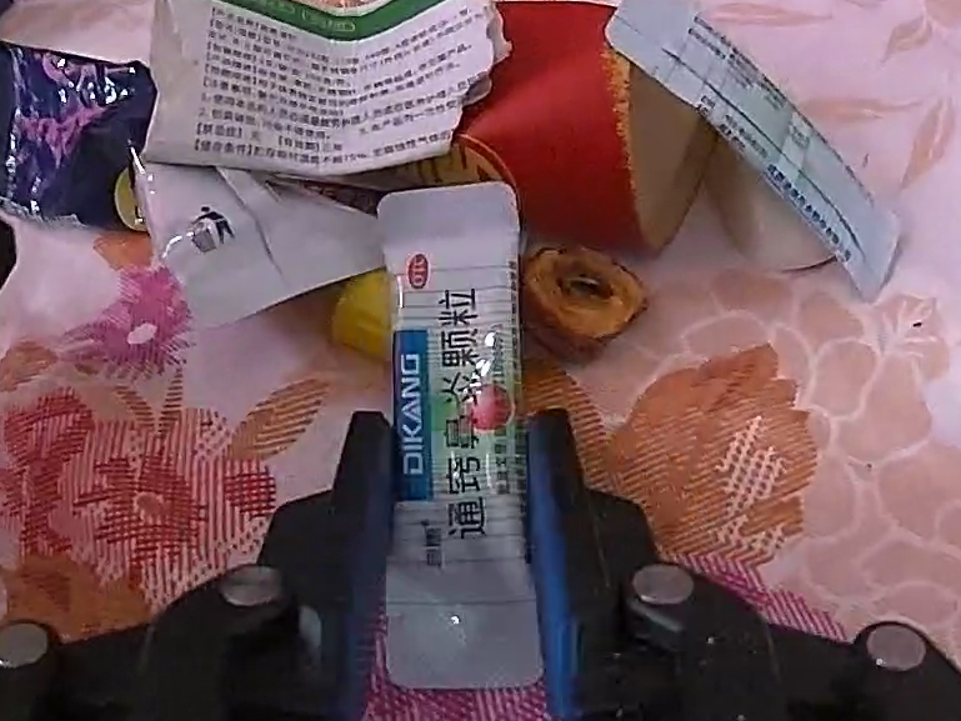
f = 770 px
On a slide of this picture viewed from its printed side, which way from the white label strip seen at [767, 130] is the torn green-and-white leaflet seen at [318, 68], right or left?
left

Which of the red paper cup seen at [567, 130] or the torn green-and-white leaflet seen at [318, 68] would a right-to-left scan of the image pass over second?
the torn green-and-white leaflet

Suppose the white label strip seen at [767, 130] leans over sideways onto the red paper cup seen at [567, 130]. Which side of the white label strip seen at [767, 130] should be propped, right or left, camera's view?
left

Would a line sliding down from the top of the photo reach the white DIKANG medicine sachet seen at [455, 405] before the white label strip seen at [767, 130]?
no

